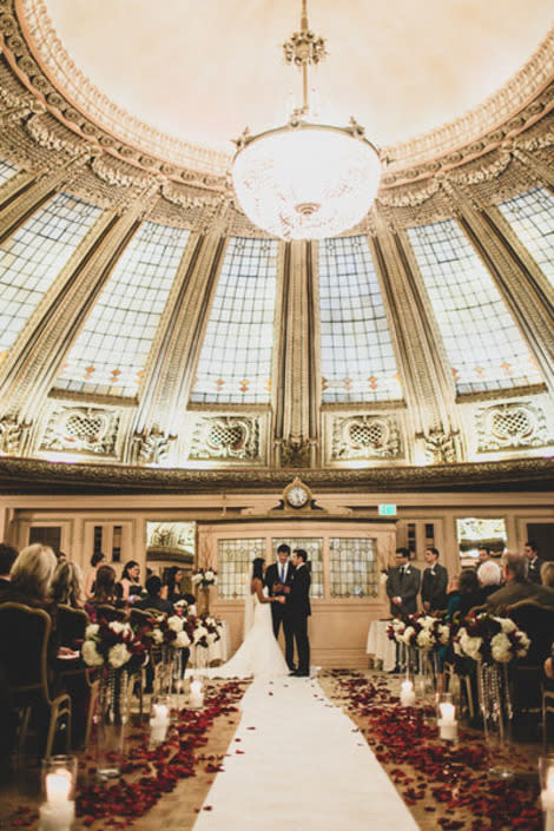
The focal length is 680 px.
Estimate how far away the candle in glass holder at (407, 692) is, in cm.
734.8
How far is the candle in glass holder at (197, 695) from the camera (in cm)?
729.3
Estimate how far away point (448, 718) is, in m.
5.43
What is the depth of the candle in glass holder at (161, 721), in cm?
537.5
